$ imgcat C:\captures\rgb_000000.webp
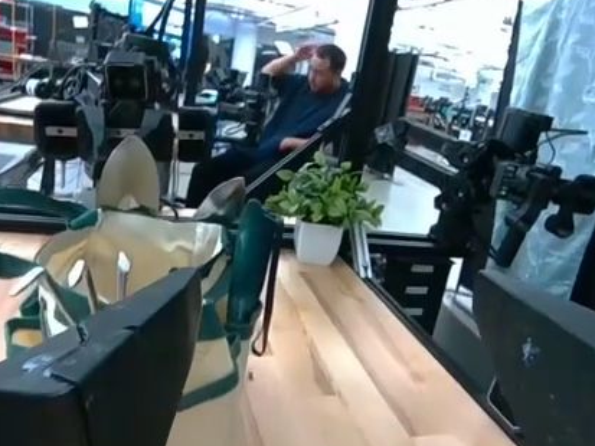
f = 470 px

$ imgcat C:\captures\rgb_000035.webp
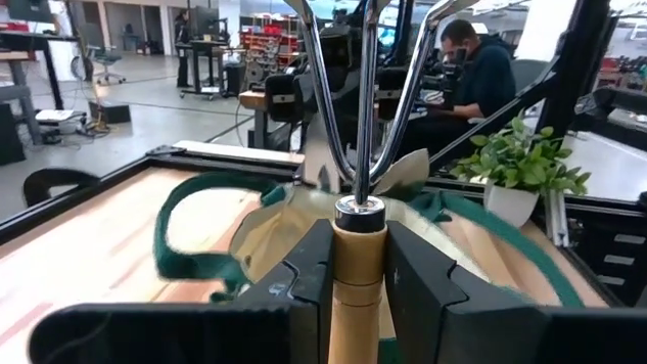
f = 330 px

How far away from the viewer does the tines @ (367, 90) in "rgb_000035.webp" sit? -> 9.4 centimeters
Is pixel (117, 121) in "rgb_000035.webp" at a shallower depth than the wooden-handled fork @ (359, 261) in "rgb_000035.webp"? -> no
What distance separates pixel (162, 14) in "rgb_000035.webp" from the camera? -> 488.0 centimeters
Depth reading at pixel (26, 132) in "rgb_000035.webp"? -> 322.4 centimeters
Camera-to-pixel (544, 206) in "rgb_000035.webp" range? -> 55.2 centimeters
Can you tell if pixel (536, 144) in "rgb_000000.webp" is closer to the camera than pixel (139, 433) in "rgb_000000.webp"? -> no
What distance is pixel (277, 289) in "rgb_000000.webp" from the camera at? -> 70.9 centimeters
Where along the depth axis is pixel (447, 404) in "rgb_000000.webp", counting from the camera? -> 50.0 centimeters
